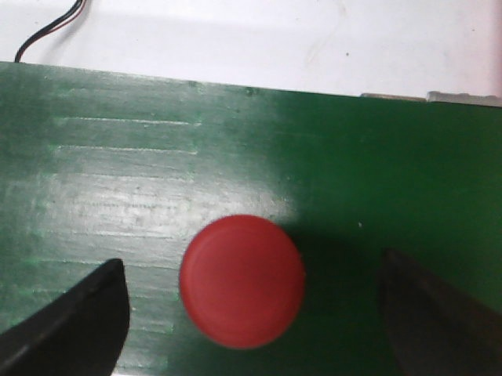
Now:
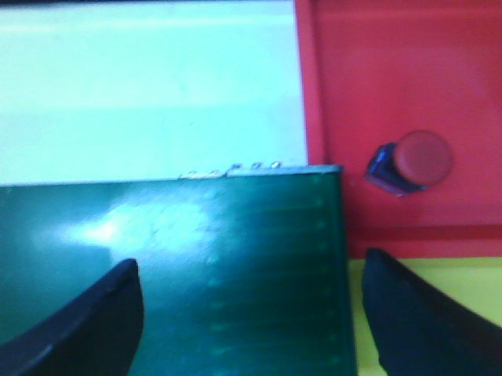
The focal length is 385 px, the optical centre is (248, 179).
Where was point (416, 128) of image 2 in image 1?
out of view
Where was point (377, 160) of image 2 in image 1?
out of view
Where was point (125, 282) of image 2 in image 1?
on the gripper
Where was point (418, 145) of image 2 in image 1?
out of view
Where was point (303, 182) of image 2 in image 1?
out of view
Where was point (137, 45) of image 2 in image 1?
out of view
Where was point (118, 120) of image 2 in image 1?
[258, 41]
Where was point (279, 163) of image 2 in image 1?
hidden
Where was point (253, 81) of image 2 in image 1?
[429, 15]
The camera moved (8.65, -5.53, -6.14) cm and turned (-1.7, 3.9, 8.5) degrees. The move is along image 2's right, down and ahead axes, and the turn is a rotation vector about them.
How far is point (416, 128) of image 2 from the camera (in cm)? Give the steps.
Match in image 1: out of view, so can't triangulate
Estimated depth ≈ 33.8 cm
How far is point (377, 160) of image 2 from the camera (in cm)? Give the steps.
Match in image 1: out of view, so can't triangulate
Estimated depth ≈ 30.2 cm
